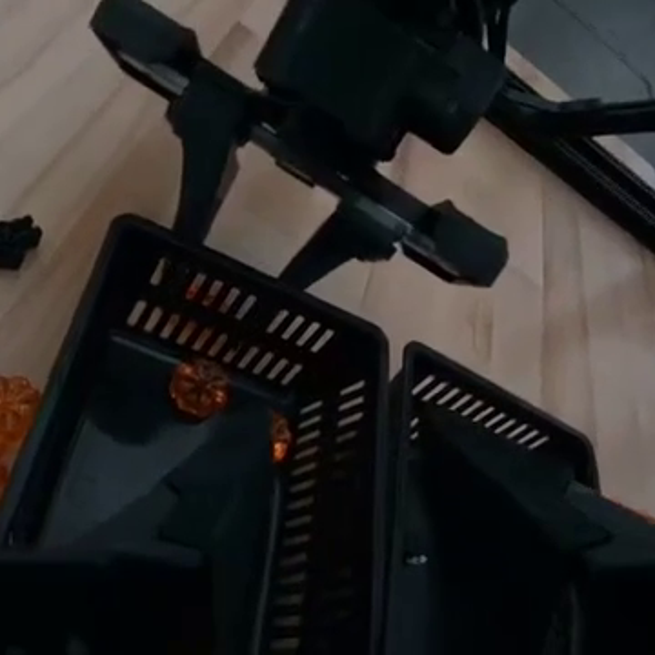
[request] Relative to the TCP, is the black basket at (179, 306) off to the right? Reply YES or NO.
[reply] NO
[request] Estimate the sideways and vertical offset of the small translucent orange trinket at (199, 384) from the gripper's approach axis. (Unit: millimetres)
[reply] left: 53 mm, then down: 46 mm
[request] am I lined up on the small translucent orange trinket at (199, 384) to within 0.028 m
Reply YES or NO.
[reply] NO
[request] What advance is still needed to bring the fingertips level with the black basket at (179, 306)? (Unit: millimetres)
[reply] 122 mm
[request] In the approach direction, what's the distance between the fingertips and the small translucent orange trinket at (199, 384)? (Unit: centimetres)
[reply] 12.2 cm
